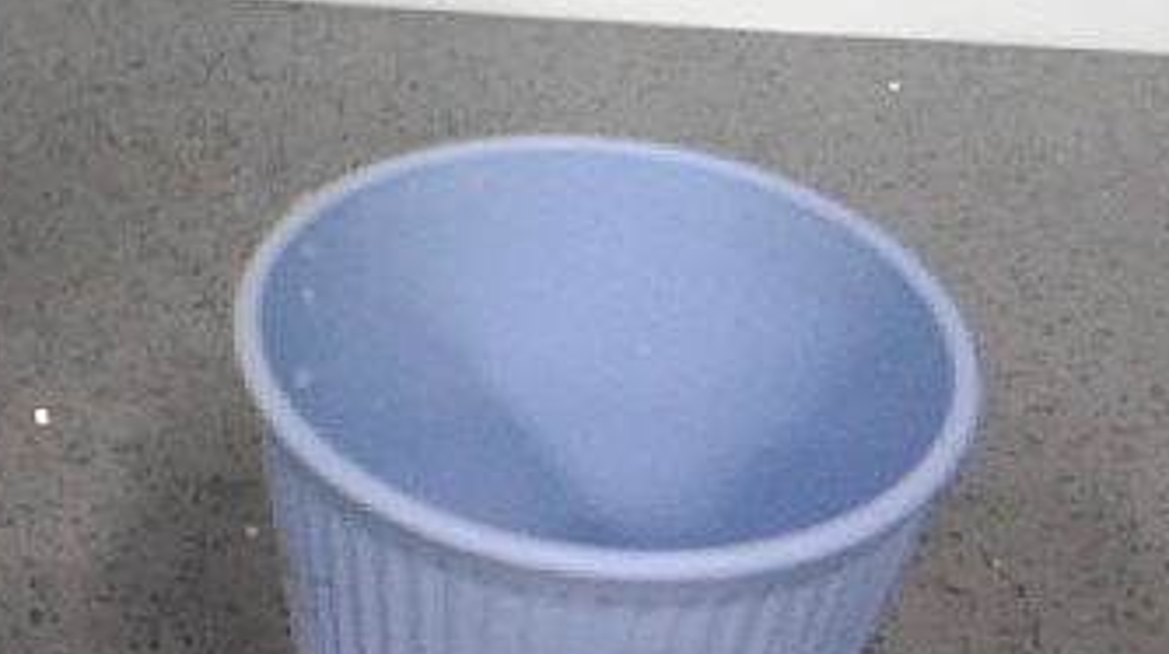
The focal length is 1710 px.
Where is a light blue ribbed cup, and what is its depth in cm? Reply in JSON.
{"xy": [624, 414], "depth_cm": 23.4}
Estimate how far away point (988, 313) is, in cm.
39.5
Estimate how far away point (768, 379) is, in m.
0.222
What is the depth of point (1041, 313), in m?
0.397
